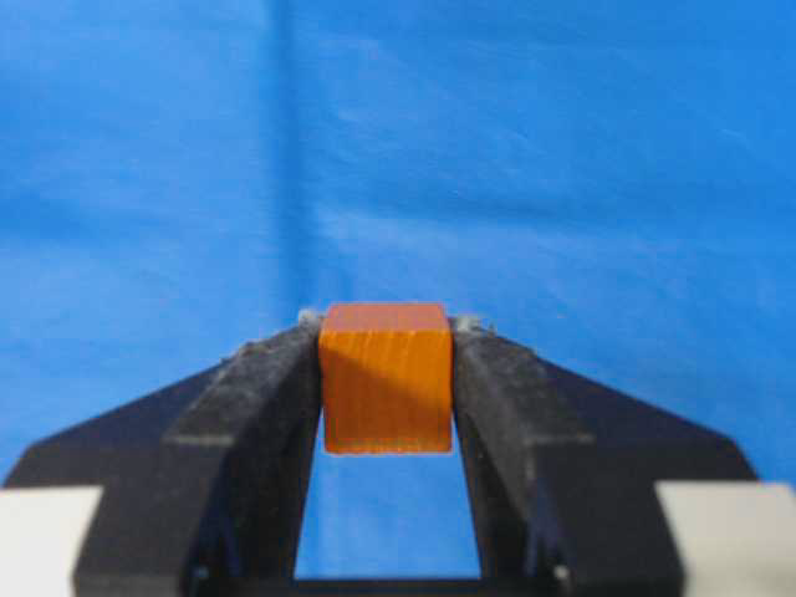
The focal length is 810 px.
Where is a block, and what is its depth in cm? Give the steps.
Pixel: (386, 376)
Edge pixels: (386, 304), (386, 453)
Apparent size = 453 - 304 = 149 px
True size ≈ 2.9 cm
Depth = focal length · true size / apparent size = 810 · 2.9 / 149 = 15.8 cm
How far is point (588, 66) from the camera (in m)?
0.332
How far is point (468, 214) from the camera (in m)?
0.345
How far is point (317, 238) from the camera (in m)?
0.347
